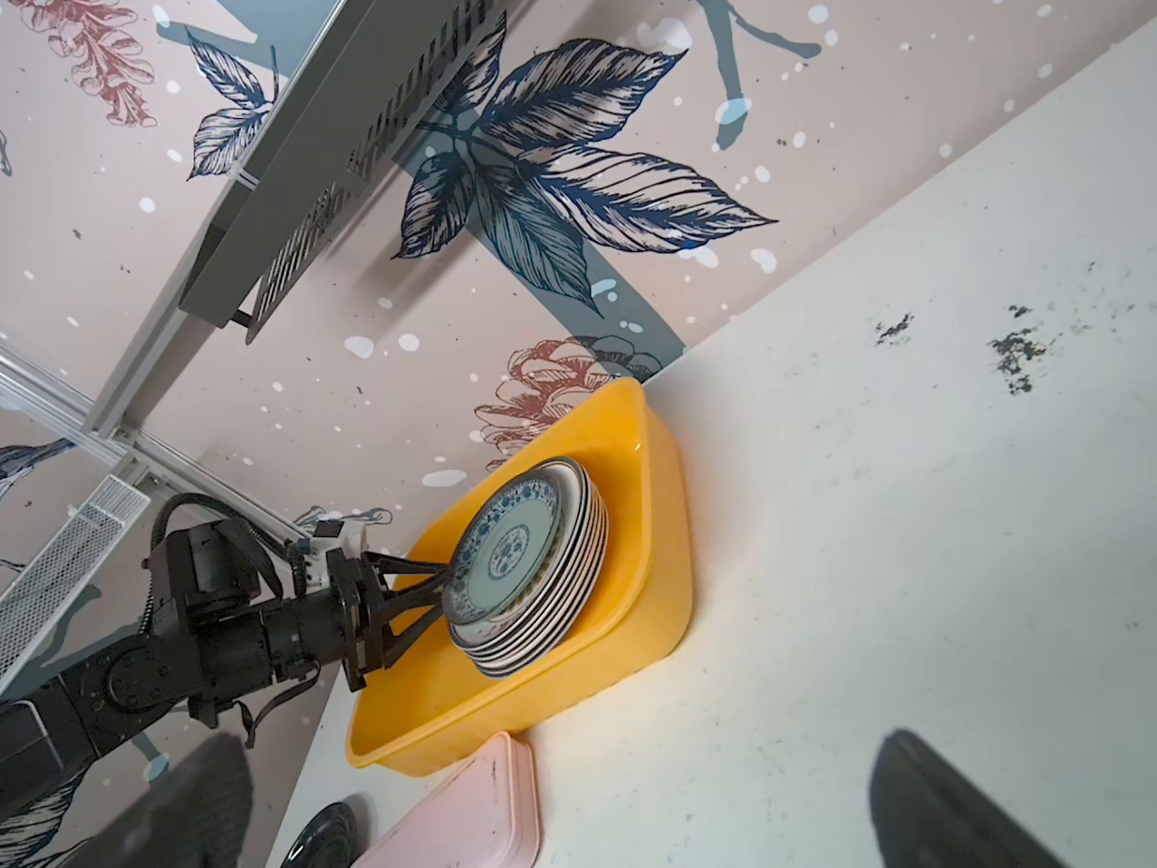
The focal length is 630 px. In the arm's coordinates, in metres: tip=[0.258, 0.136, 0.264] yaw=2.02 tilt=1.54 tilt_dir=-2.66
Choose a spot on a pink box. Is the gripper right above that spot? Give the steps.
Pink box: at (462, 849)
Spot straight below the gripper: below the picture
Offset right in the picture ≈ -0.308 m
Offset up in the picture ≈ 0.175 m
Picture right, in the arm's axes = (cos(yaw), sin(yaw)) = (cos(2.02), sin(2.02)) = (-0.434, 0.901)
Picture up, in the arm's axes = (-sin(yaw), cos(yaw)) = (-0.901, -0.434)
Move = offset right × picture right + offset up × picture up = -0.308 × (-0.434, 0.901) + 0.175 × (-0.901, -0.434) = (-0.024, -0.353) m
Goal = tip + move = (0.258, 0.136) + (-0.024, -0.353) = (0.234, -0.217) m
Distance to move = √((-0.024)² + (-0.353)²) = 0.354 m
Lined up (within 0.02 m)? 0.354 ≥ 0.02, so no
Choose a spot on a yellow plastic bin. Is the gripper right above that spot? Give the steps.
Yellow plastic bin: at (449, 725)
Spot straight below the gripper: below the picture
Offset right in the picture ≈ -0.286 m
Offset up in the picture ≈ 0.231 m
Picture right, in the arm's axes = (cos(yaw), sin(yaw)) = (cos(2.02), sin(2.02)) = (-0.434, 0.901)
Picture up, in the arm's axes = (-sin(yaw), cos(yaw)) = (-0.901, -0.434)
Move = offset right × picture right + offset up × picture up = -0.286 × (-0.434, 0.901) + 0.231 × (-0.901, -0.434) = (-0.084, -0.358) m
Goal = tip + move = (0.258, 0.136) + (-0.084, -0.358) = (0.174, -0.222) m
Distance to move = √((-0.084)² + (-0.358)²) = 0.368 m
Lined up (within 0.02 m)? 0.368 ≥ 0.02, so no
